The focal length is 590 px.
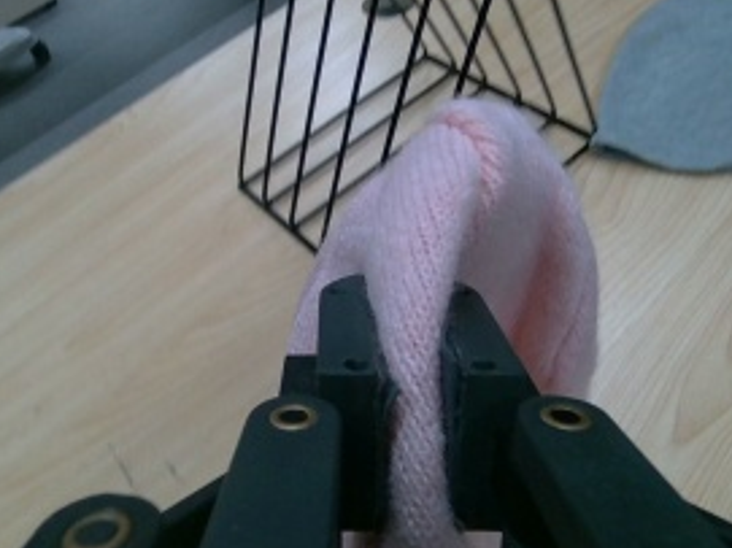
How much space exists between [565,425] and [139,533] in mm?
48

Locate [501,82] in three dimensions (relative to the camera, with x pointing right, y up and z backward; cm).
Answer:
(10.0, 14.3, -44.7)

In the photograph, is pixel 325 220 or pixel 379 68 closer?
pixel 325 220

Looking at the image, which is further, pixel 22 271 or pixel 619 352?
pixel 22 271

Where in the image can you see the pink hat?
[492,211]

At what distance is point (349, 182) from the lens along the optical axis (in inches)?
16.09

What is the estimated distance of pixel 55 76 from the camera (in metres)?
1.619

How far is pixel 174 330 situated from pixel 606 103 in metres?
0.321

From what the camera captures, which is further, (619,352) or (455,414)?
(619,352)

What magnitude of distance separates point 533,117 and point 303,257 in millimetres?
192

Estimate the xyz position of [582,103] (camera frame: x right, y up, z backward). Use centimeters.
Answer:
(15.0, 11.9, -42.1)

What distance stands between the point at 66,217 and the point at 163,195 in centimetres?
7.6

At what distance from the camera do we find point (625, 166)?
38.1cm

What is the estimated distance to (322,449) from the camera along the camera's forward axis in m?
0.064

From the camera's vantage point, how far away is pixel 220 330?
347 mm

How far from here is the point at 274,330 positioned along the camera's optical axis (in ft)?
1.124

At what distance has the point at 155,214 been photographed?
0.413 metres

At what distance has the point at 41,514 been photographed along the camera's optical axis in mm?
294
